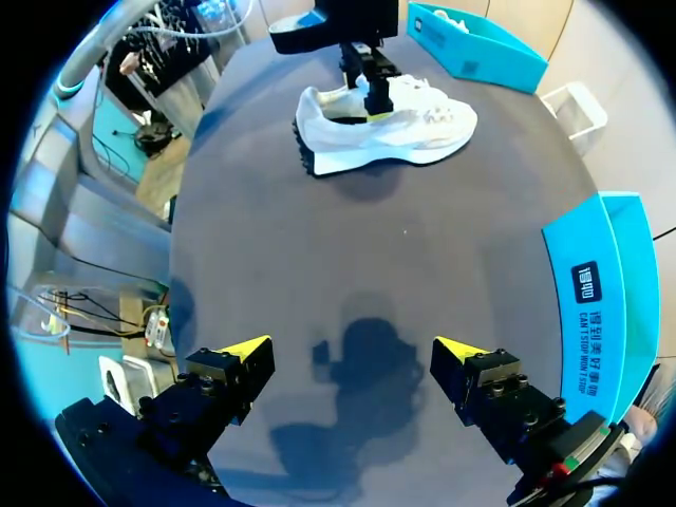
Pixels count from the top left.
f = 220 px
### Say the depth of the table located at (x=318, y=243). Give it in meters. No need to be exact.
Roughly 0.29 meters from the viewpoint.

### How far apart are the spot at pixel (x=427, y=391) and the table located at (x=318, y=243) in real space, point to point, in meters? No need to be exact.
roughly 0.24 meters

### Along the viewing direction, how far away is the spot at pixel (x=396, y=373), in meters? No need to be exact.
Depth: 0.25 meters.

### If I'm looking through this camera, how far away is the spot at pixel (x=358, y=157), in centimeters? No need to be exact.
Roughly 29 centimeters from the viewpoint.

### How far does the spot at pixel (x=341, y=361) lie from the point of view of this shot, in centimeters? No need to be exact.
Depth: 25 centimeters.

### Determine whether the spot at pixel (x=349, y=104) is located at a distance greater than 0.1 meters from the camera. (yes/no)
Yes.

